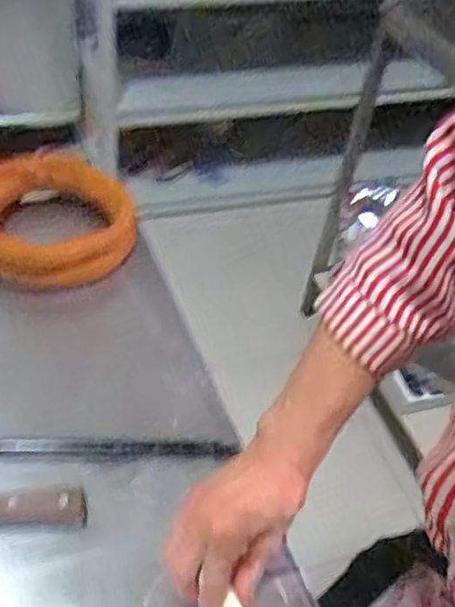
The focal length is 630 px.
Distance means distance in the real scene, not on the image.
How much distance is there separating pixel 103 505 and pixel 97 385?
156mm

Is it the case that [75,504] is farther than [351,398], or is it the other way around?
[75,504]

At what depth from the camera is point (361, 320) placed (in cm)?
42.8

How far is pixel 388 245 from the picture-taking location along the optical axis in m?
0.425

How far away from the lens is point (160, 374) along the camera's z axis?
640 millimetres

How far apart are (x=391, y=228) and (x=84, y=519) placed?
31.4 cm

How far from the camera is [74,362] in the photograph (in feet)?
2.145

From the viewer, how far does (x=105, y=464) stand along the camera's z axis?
52.6cm

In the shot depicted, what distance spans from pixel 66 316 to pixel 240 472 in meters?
0.339

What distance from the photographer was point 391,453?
87.9cm

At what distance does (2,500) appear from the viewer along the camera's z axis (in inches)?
18.81

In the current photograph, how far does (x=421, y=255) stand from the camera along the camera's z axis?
0.413 metres

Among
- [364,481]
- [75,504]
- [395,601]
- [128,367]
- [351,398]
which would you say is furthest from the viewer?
[364,481]

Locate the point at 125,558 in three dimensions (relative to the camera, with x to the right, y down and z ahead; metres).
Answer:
(-0.079, 0.197, 0.461)

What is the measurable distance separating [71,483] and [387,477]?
510 millimetres

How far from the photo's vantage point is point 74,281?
0.699 metres

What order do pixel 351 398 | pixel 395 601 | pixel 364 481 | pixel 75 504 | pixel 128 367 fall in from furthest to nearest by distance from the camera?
pixel 364 481, pixel 128 367, pixel 75 504, pixel 351 398, pixel 395 601

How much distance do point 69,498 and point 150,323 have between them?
0.266 metres

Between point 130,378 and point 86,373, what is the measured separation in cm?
4.8

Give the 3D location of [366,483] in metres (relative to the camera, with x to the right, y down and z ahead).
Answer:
(0.194, 0.251, 0.869)

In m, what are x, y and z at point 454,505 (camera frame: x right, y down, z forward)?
(0.090, 0.080, 0.248)

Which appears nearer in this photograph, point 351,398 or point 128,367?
point 351,398
